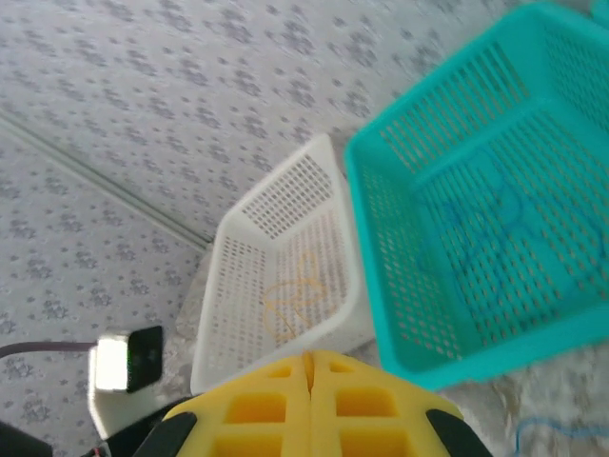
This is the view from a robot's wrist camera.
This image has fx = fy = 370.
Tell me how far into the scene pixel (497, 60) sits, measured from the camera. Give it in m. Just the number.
0.420
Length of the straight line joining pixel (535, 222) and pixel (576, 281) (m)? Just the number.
0.073
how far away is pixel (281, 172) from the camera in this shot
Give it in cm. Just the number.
62.0
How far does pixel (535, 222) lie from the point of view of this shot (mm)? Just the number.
361
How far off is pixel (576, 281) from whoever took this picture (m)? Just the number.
0.308
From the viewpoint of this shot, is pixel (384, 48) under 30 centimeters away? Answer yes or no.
no
